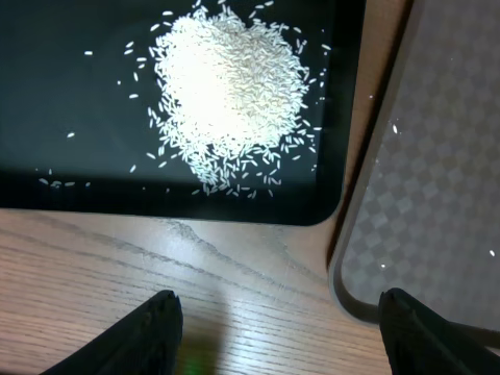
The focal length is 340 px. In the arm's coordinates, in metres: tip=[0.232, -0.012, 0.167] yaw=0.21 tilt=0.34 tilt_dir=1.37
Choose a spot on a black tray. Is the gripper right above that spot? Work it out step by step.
Black tray: at (38, 92)
Where the gripper would land: (245, 198)
Error right in the picture: about -0.146 m
Error up in the picture: about 0.078 m
Picture right, in the arm's axes = (cos(yaw), sin(yaw)) = (cos(0.21), sin(0.21)) = (0.978, 0.208)
Picture up, in the arm's axes = (-sin(yaw), cos(yaw)) = (-0.208, 0.978)
Move = error right * picture right + error up * picture up = -0.146 * (0.978, 0.208) + 0.078 * (-0.208, 0.978) = (-0.159, 0.046) m
Target = tip + move = (0.232, -0.012) + (-0.159, 0.046) = (0.073, 0.034) m
Distance to move = sqrt((-0.159)^2 + 0.046^2) = 0.166 m
Lined up (within 0.02 m)? 0.166 >= 0.02, so no
